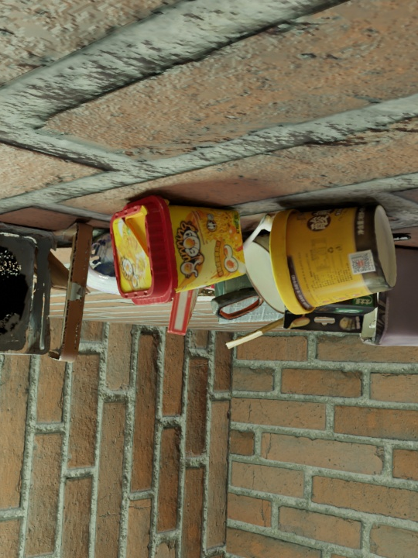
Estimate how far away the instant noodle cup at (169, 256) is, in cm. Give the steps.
Edges: (113, 249), (242, 249)
True size ≈ 14.6 cm
Size in the image = 242 − 113 = 129 px
Focal length ≈ 710 px
Depth = focal length × true size ÷ size in the image = 710 × 14.6 ÷ 129 = 80.4 cm
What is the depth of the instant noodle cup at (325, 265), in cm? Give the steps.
Edges: (270, 259), (396, 259)
True size ≈ 13.8 cm
Size in the image = 396 − 270 = 126 px
Depth = focal length × true size ÷ size in the image = 710 × 13.8 ÷ 126 = 77.8 cm
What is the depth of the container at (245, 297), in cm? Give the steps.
Edges: (213, 313), (279, 313)
True size ≈ 10.4 cm
Size in the image = 279 − 213 = 66 px
Depth = focal length × true size ÷ size in the image = 710 × 10.4 ÷ 66 = 111.9 cm
